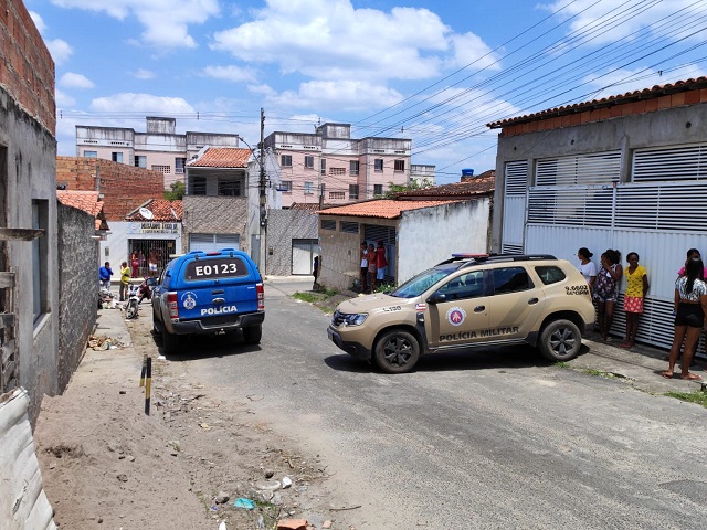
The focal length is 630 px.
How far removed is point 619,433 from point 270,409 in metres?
4.09

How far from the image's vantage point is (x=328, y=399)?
829 cm

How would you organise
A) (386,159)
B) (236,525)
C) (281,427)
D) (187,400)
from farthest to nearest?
(386,159)
(187,400)
(281,427)
(236,525)

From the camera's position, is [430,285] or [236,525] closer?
[236,525]

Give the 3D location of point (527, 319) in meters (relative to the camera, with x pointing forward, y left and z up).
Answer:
(10.16, -2.80, -0.88)

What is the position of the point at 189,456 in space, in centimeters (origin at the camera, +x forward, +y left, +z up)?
(629, 164, -191)

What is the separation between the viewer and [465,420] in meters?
7.23

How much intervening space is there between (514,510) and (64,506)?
10.8 ft

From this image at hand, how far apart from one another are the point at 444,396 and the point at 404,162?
6296 cm

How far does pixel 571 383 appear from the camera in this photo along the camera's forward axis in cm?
919

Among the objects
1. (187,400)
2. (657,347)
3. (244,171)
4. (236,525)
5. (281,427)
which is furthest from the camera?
(244,171)

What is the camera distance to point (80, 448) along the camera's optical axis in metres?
5.21

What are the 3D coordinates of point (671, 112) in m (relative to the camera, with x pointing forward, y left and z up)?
(10.95, -5.51, 2.66)

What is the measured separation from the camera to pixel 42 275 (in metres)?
7.07

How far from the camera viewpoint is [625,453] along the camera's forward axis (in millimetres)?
6188

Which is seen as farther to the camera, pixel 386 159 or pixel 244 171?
pixel 386 159

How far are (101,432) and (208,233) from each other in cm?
3263

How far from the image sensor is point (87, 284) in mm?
13344

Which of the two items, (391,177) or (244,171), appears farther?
(391,177)

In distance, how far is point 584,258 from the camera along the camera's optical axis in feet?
40.8

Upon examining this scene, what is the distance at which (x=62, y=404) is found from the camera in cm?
639

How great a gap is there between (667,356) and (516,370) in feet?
9.13

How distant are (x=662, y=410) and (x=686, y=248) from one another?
3.89 meters
